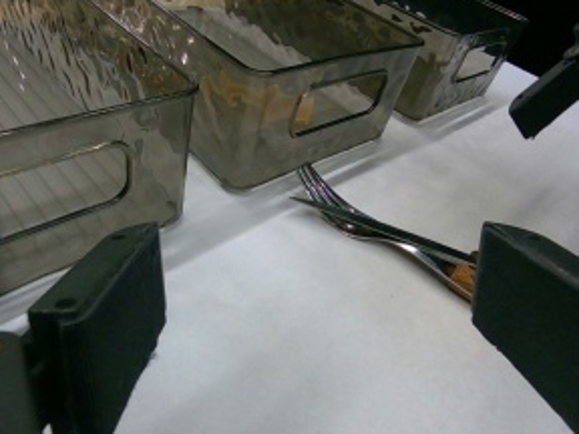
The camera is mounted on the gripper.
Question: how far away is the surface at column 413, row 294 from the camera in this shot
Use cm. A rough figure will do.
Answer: The depth is 23cm.

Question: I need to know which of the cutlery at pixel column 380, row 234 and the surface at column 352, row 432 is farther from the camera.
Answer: The more distant is the cutlery at pixel column 380, row 234.

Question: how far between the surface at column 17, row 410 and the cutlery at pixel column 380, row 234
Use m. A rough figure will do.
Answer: About 0.22m apart.

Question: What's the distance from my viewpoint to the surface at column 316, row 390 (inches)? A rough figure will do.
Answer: Close to 7in.

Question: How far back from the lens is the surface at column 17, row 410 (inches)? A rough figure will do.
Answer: The surface at column 17, row 410 sits about 2in away.

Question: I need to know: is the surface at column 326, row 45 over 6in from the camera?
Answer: yep

